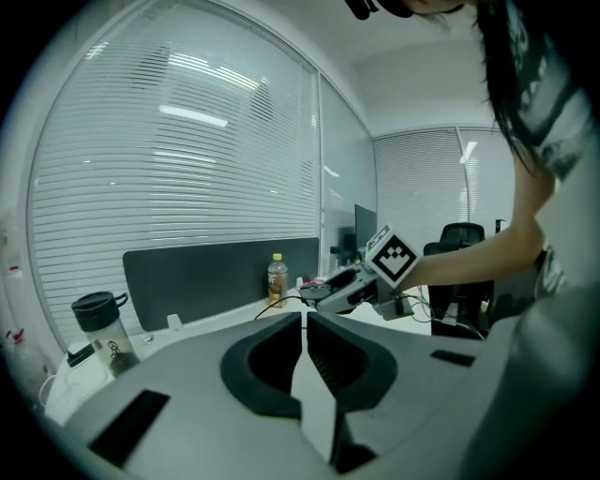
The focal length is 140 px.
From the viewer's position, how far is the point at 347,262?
1108mm

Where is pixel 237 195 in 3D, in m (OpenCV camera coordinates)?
(-0.239, -0.164, 0.491)

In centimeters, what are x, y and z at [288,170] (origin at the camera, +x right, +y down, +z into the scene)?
(-6.6, -34.3, 65.7)

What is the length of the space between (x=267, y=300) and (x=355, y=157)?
1434mm

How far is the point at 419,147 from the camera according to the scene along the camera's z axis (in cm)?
130.6

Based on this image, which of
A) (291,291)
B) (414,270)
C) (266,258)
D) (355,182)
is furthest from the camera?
(355,182)

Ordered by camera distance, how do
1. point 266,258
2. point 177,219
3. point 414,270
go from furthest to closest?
point 266,258
point 177,219
point 414,270

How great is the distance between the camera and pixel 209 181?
16.24 inches

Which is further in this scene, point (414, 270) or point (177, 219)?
point (177, 219)

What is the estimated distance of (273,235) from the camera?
623mm

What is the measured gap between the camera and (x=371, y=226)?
121.3 cm

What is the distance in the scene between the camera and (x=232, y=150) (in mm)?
455

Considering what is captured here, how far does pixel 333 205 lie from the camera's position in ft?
3.146

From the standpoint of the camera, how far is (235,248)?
45.6 cm

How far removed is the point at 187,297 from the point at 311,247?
0.594 meters

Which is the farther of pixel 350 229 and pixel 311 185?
pixel 350 229

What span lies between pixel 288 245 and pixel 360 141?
60.58 inches

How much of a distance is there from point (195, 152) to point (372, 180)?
6.120 feet

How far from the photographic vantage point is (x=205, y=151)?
1.268 ft

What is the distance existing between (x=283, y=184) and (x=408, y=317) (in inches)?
30.12

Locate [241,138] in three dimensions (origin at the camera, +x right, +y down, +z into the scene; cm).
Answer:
(-24.0, -40.4, 46.9)

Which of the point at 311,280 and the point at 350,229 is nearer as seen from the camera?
the point at 311,280

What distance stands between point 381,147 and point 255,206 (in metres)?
2.077
